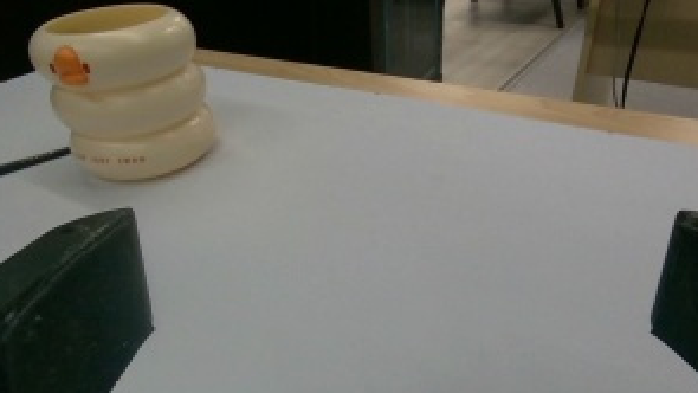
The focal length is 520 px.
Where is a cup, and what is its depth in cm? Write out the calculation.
Location: (110, 53)
Opposite edges: (55, 109), (202, 72)
Size in the image = √((202 - 55)² + (109 - 72)²) = 152 px
Actual size ≈ 9.7 cm
Distance from the camera = focal length × actual size / size in the image = 520 × 9.7 / 152 = 33.2 cm
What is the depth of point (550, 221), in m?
0.297
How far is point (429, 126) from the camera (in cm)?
40.9
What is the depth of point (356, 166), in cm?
36.3
